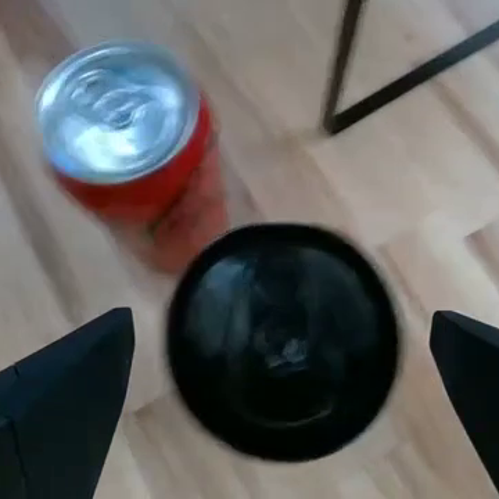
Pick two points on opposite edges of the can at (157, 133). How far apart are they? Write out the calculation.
Actual size: about 5.7 cm
Edge pixels: (79, 202), (202, 94)
Size in pixels = sqrt((202 - 79)^2 + (202 - 94)^2) = 164 px
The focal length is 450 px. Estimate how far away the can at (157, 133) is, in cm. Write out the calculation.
Distance = focal length * actual size / size in pixels = 450 * 5.7 / 164 = 15.6 cm
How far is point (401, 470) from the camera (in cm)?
23.6
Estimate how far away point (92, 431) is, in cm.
8.2
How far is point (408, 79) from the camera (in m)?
0.288
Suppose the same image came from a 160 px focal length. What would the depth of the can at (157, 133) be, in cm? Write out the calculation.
Distance = focal length * actual size / size in pixels = 160 * 5.7 / 164 = 5.6 cm
